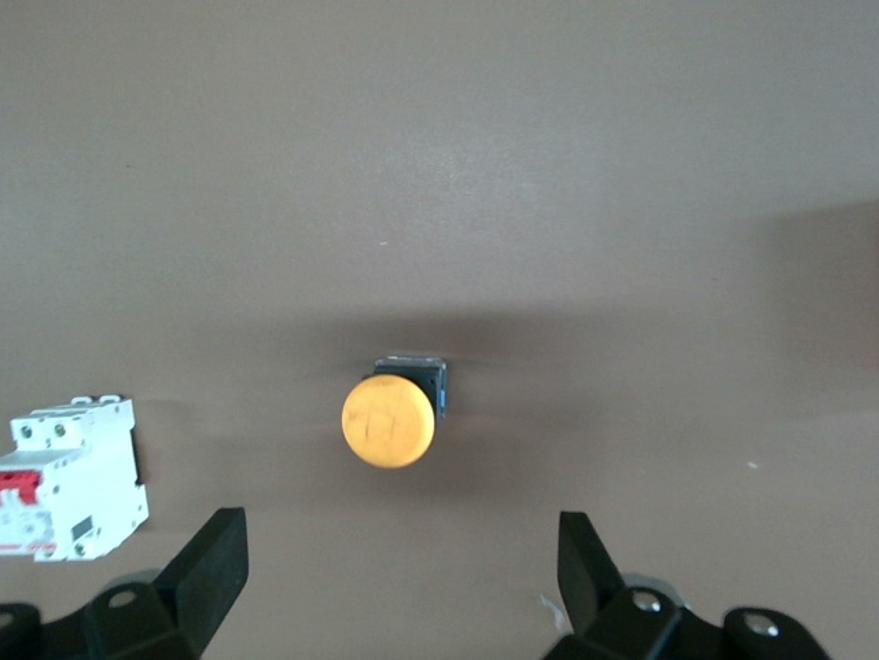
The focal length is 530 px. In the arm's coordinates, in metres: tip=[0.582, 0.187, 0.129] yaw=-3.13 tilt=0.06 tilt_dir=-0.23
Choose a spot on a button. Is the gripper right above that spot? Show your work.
Button: pixel (387, 422)
Going straight down, the gripper lands at: (424, 460)
Gap right in the image ≈ -0.015 m
Gap up in the image ≈ 0.017 m
Image right, in the arm's axes = (cos(yaw), sin(yaw)) = (cos(-3.13), sin(-3.13)) = (-1.000, -0.012)
Image up, in the arm's axes = (-sin(yaw), cos(yaw)) = (0.012, -1.000)
Move = gap right · image right + gap up · image up = -0.015 · (-1.000, -0.012) + 0.017 · (0.012, -1.000) = (0.015, -0.017) m
Goal = tip + move = (0.582, 0.187) + (0.015, -0.017) = (0.597, 0.170) m
Length of the move = √(0.015² + (-0.017)²) = 0.023 m
Lined up (within 0.02 m)? 0.023 ≥ 0.02, so no
